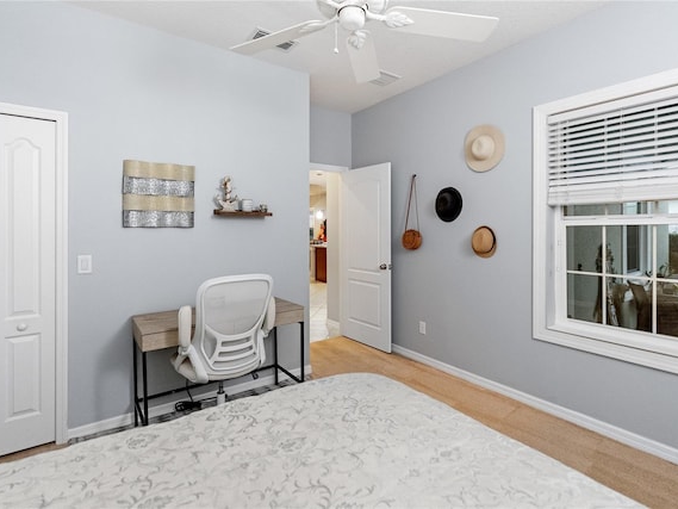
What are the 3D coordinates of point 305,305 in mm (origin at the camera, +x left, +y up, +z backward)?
(300, -464, -3428)

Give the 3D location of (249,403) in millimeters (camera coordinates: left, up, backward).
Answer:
(342, -572, -1460)

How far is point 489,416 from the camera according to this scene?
8.73 feet

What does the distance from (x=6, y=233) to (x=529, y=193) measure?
3392 millimetres

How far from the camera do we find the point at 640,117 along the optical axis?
2242 mm

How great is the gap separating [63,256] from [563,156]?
131 inches

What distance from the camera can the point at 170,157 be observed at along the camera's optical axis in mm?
2751

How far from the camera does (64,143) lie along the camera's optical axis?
236 cm

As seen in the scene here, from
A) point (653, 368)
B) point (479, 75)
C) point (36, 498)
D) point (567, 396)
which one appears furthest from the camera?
point (479, 75)

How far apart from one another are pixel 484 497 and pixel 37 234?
2.67m

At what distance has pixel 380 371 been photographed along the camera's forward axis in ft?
11.6

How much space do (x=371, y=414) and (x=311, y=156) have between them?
331 cm

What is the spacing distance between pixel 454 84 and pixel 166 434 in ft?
10.9

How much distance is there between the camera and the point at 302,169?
11.1 feet

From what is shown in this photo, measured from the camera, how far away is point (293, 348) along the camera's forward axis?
343 centimetres

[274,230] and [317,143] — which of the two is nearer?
[274,230]

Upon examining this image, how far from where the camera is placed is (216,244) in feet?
9.73

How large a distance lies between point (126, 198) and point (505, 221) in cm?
276

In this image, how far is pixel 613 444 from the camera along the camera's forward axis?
2297 millimetres

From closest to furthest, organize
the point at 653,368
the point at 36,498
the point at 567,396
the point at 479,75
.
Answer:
the point at 36,498, the point at 653,368, the point at 567,396, the point at 479,75

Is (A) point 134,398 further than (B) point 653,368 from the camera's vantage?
Yes

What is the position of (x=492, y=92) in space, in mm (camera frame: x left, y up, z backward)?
(-1230, 1295, -2993)

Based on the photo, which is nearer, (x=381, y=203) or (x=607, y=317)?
(x=607, y=317)
